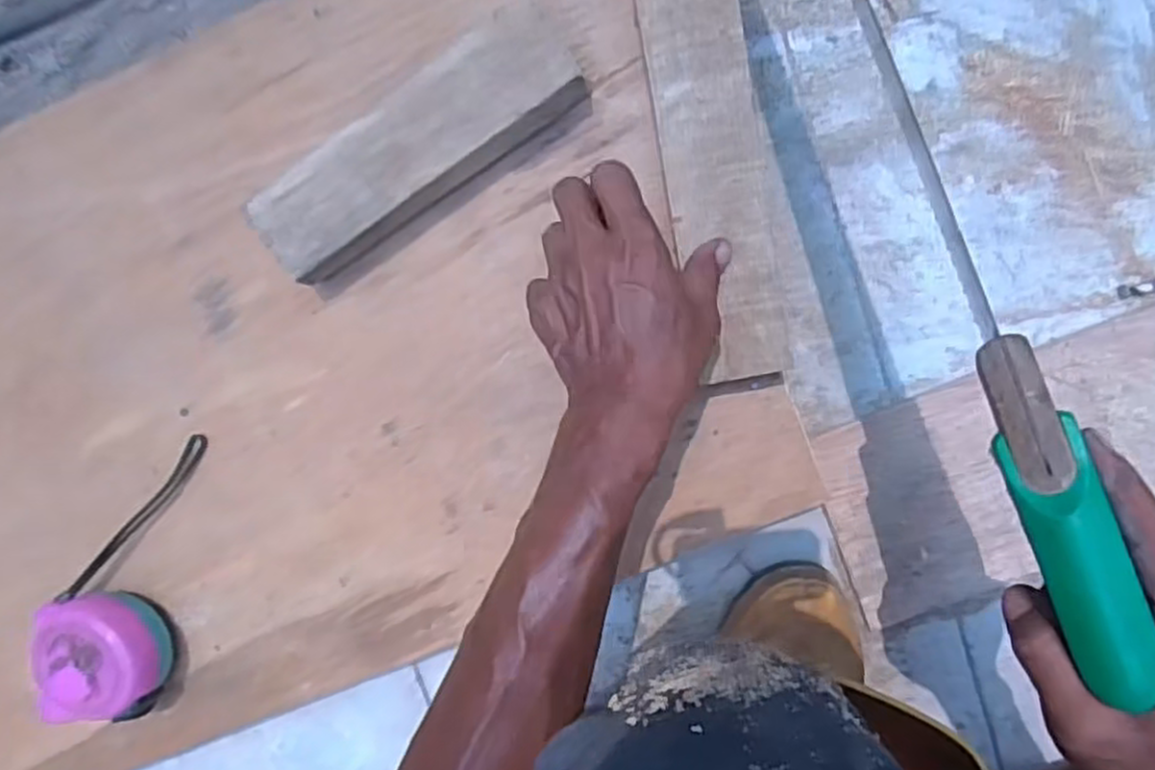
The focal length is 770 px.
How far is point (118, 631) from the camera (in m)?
0.466
